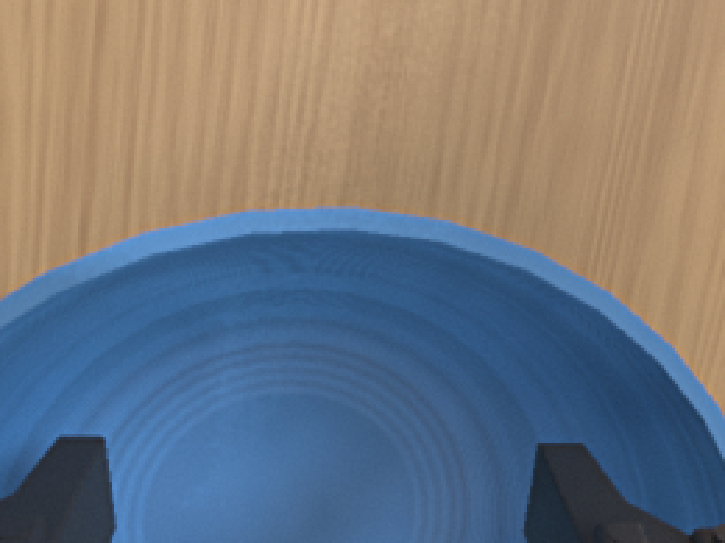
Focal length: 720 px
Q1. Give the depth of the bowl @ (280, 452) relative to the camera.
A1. ~16.1 cm

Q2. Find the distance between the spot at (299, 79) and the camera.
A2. ~15.0 cm

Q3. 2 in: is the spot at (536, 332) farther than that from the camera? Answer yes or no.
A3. yes

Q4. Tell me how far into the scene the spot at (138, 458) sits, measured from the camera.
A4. ~15.3 cm

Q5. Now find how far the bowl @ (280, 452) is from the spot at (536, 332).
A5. ~6.5 cm

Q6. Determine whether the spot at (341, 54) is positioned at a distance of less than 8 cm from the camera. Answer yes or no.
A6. no

